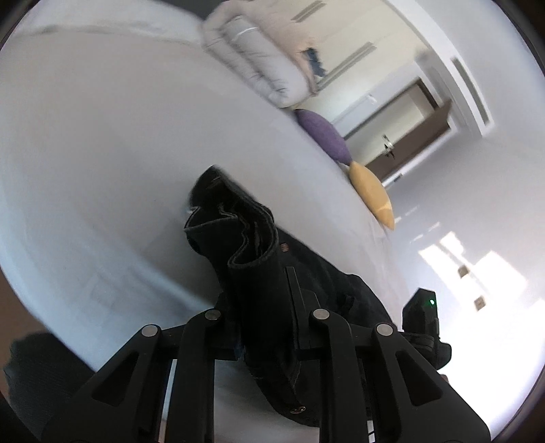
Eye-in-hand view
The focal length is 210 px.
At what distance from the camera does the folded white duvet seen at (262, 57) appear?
720 mm

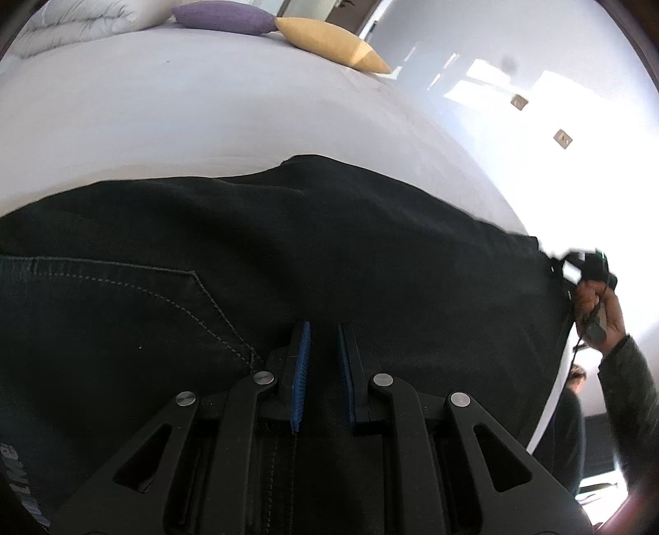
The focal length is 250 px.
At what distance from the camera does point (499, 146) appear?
1017 mm

